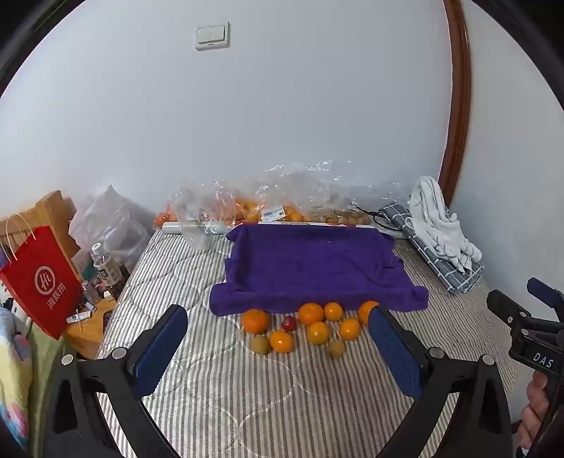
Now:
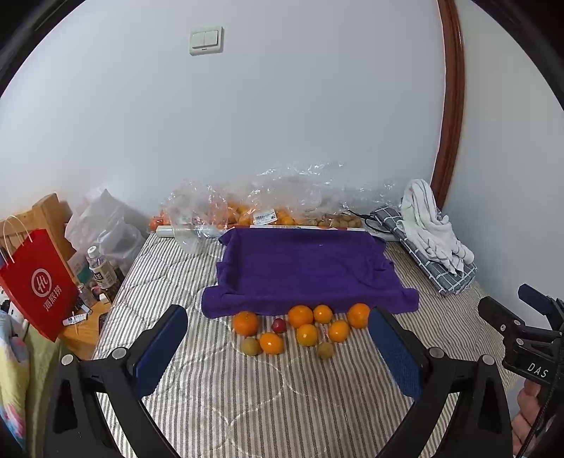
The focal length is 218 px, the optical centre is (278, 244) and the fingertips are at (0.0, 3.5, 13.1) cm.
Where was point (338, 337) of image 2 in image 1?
[349, 335]
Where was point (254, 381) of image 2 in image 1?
[264, 380]
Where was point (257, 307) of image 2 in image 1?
[266, 304]
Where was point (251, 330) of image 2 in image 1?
[261, 328]
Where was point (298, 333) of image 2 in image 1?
[309, 331]
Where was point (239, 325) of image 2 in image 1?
[248, 323]
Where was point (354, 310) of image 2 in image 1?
[365, 308]
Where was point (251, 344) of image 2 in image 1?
[260, 342]
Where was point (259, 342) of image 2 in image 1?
[269, 340]
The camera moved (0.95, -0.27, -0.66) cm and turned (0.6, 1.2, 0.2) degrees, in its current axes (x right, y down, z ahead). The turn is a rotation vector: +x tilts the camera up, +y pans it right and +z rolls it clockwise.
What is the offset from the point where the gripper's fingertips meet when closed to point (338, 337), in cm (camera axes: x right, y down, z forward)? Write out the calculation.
Same point in image 1: (349, 335)
Lens distortion: too large to triangulate
Depth by eye ≈ 29.7 cm
Right of the camera ≈ 9.0 cm
Down from the camera ≈ 14.0 cm
From the fingertips = (right, down, depth) − fingertips = (9.0, 14.0, 29.7) − (0.0, 3.5, 13.1) = (9.0, 10.5, 16.6) cm
Between the fingers? no
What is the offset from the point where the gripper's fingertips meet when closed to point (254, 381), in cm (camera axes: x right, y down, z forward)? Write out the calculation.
Same point in image 1: (264, 380)
Lens distortion: too large to triangulate
Depth by eye ≈ 25.1 cm
Right of the camera ≈ -3.2 cm
Down from the camera ≈ 18.6 cm
From the fingertips = (right, down, depth) − fingertips = (-3.2, 18.6, 25.1) − (0.0, 3.5, 13.1) = (-3.2, 15.1, 12.0) cm
Between the fingers? no
